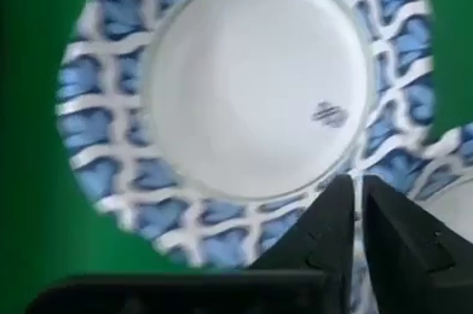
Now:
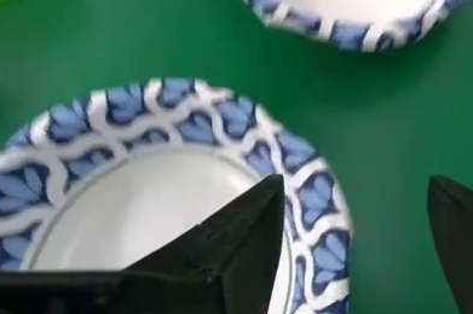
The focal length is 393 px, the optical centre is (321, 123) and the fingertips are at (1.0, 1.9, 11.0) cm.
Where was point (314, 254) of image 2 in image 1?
[397, 44]
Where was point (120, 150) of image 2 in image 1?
out of view
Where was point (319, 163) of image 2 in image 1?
out of view
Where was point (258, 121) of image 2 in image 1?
out of view
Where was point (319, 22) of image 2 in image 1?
out of view
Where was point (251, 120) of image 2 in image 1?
out of view
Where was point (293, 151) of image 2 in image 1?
out of view
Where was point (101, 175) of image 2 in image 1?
[186, 2]
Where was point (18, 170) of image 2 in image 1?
out of view
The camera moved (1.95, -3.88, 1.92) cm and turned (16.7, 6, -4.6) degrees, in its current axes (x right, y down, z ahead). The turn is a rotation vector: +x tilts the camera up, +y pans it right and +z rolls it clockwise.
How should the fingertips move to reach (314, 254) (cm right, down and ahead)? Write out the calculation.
Match in image 1: (397, 44)
Lens distortion: small
With the camera's turn undone = (397, 44) rotated by (-16.7, -6, 4.6) degrees = (355, 165)
Shift in y = 165 - 254 = -89 px
Pixels from centre = 165 - 123 = 42 px
Depth = (focal length × move down - pixels from centre × move ahead) / shift = (393 × (-3.88) - 42 × 1.92) / (-89) = (-1524.84 - 80.64) / (-89) = -1605.48 / (-89) = 18.0 cm
Right of the camera = (x - centre x) × depth / focal length = (314 - 321) × 18.0 / 393 = -0.3 cm
Down from the camera = (y - centre y) × depth / focal length = (254 - 123) × 18.0 / 393 = 6.0 cm
From the fingertips = (right, down, depth) - fingertips = (-0.3, 6.0, 18.0) - (1.0, 1.9, 11.0) = (-1.3, 4.1, 7.0) cm
Between the fingers? no
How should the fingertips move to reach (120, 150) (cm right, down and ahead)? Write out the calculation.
Match in image 1: out of view, so can't triangulate
Depth ≈ 21.1 cm
Right of the camera = (x - centre x) × depth / focal length = (120 - 321) × 21.1 / 393 = -10.8 cm
Down from the camera = (y - centre y) × depth / focal length = (150 - 123) × 21.1 / 393 = 1.4 cm
From the fingertips = (right, down, depth) - fingertips = (-10.8, 1.4, 21.1) - (1.0, 1.9, 11.0) = (-11.8, -0.5, 10.1) cm
Between the fingers? no
